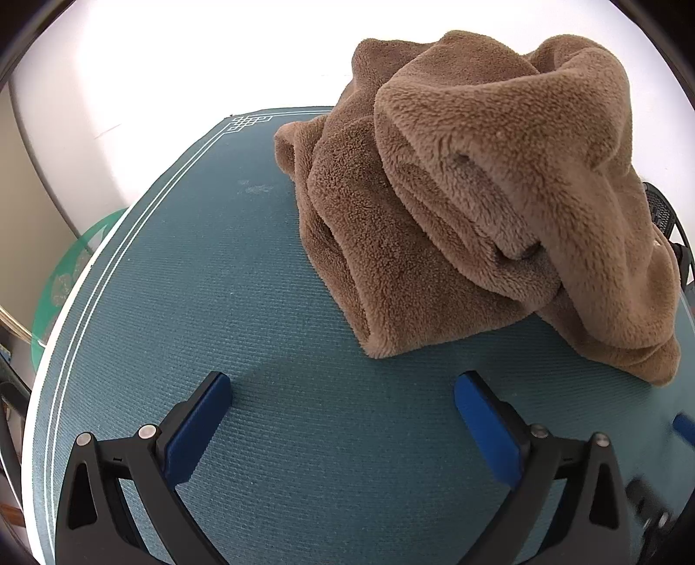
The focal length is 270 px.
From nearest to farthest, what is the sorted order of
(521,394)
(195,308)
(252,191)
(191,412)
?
(191,412)
(521,394)
(195,308)
(252,191)

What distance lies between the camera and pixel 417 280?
0.305 ft

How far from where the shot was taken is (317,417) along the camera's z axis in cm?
10.4

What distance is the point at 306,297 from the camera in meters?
0.14

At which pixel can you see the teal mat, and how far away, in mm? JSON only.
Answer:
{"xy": [243, 283], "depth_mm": 145}

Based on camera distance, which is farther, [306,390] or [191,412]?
[306,390]

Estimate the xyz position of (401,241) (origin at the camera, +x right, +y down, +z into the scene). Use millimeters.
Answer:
(20, -19, 90)

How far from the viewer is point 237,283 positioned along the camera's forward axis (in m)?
0.14

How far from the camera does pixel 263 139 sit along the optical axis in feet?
0.88

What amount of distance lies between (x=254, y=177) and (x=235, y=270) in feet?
0.36

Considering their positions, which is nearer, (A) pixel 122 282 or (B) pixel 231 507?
(B) pixel 231 507

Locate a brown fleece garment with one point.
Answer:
[469,196]

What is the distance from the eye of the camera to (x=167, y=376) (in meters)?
0.11

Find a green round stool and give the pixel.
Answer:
(70, 270)

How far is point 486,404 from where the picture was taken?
0.246ft

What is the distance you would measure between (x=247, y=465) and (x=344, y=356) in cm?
6.5

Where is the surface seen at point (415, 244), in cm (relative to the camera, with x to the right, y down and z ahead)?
(2.5, -1.8, 9.0)

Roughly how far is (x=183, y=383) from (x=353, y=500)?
3.71 inches

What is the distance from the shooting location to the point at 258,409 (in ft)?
0.34

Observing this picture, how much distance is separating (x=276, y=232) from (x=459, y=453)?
6.35 inches
